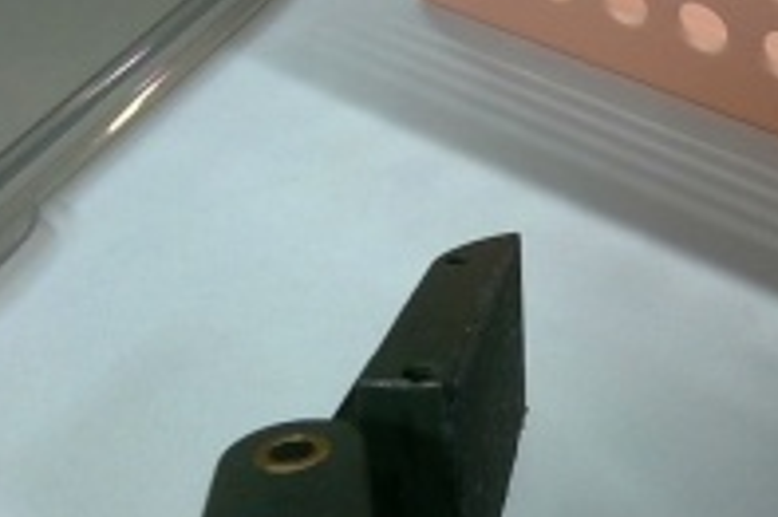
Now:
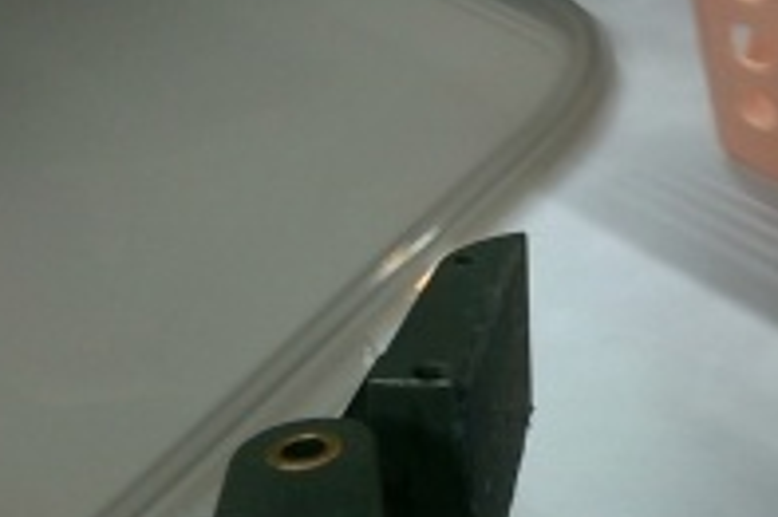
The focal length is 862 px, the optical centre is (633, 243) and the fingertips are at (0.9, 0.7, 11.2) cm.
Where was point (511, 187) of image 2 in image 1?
[199, 45]
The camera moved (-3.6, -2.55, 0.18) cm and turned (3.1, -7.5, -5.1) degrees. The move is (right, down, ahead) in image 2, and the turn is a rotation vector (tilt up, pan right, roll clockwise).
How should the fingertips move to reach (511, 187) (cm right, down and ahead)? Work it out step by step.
Match in image 1: (199, 45)
Lens distortion: small
Without the rotation = (199, 45) rotated by (-3.1, 7.5, 5.1) degrees = (352, 72)
Disparity in x = 352 − 511 = -159 px
Pixels from centre = 352 − 633 = -281 px
Depth = (focal length × move right − pixels from centre × move ahead) ÷ disparity = (862 × (-3.6) − (-281) × 0.18) ÷ (-159) = (-3103.2 − (-50.58)) ÷ (-159) = -3052.62 ÷ (-159) = 19.2 cm
Right of the camera = (x − centre x) × depth ÷ focal length = (511 − 633) × 19.2 ÷ 862 = -2.7 cm
Down from the camera = (y − centre y) × depth ÷ focal length = (187 − 243) × 19.2 ÷ 862 = -1.2 cm
From the fingertips = (right, down, depth) − fingertips = (-2.7, -1.2, 19.2) − (0.9, 0.7, 11.2) = (-3.6, -1.9, 8.0) cm
Between the fingers? no
